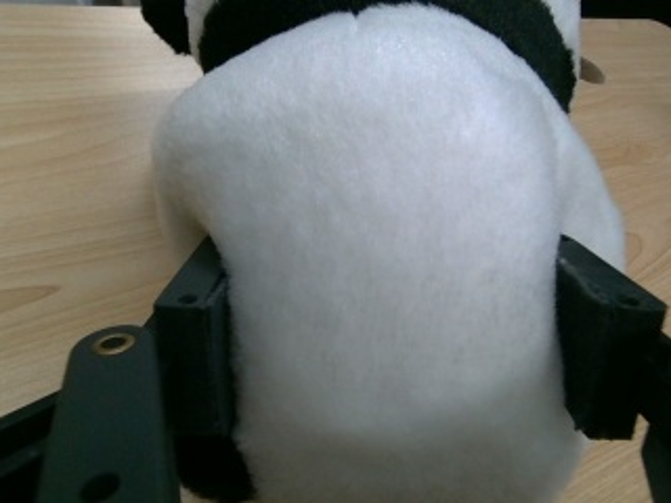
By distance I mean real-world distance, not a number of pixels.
The distance of the spot at pixel (483, 237) from the spot at pixel (646, 47) is about 549 mm.
Relative to the camera, the spot at pixel (154, 45) sits at a depth of 260 mm.
The spot at pixel (646, 47) lies at roughly 478 mm from the camera.
The distance from the camera to the spot at pixel (483, 237) is 76 mm.
The camera is separated from the spot at pixel (284, 267) by 78 mm.
The actual distance between the spot at pixel (17, 361) and the spot at pixel (116, 216) is close to 65 mm.
The camera depth at the spot at pixel (17, 361) is 141 mm.
